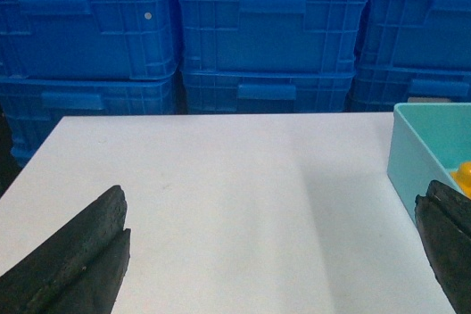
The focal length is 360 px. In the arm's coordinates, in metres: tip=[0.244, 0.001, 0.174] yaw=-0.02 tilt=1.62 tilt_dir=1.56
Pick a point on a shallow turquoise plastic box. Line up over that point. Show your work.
Shallow turquoise plastic box: at (437, 136)
Spot straight below the gripper: below the image
Offset right in the image: about 0.241 m
Offset up in the image: about 0.315 m
Image right, in the arm's axes = (cos(yaw), sin(yaw)) = (cos(-0.02), sin(-0.02)) = (1.000, -0.020)
Image up, in the arm's axes = (-sin(yaw), cos(yaw)) = (0.020, 1.000)
Move = offset right * image right + offset up * image up = 0.241 * (1.000, -0.020) + 0.315 * (0.020, 1.000) = (0.247, 0.310) m
Target = tip + move = (0.244, 0.001) + (0.247, 0.310) = (0.491, 0.311) m
Length of the move = sqrt(0.247^2 + 0.310^2) = 0.396 m
Lined up to begin with (within 0.02 m)? 0.396 >= 0.02, so no
